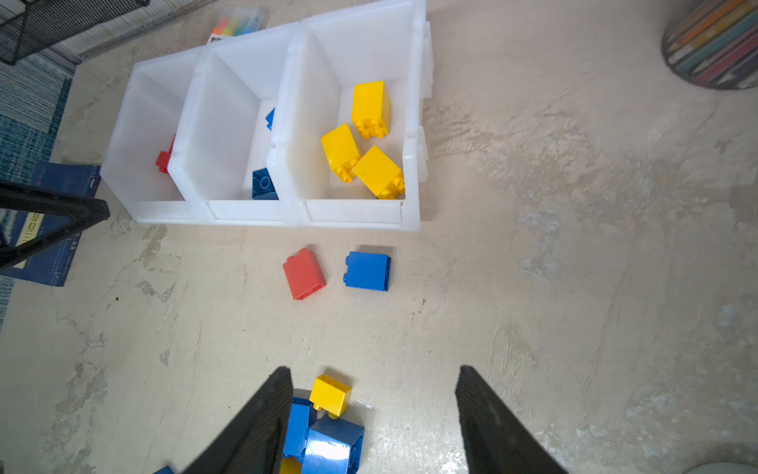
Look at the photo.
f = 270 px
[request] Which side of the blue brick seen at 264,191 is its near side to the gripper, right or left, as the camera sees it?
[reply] right
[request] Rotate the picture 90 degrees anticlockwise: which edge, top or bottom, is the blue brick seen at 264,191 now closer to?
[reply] bottom
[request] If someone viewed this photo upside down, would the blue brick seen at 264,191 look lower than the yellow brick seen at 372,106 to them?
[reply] no
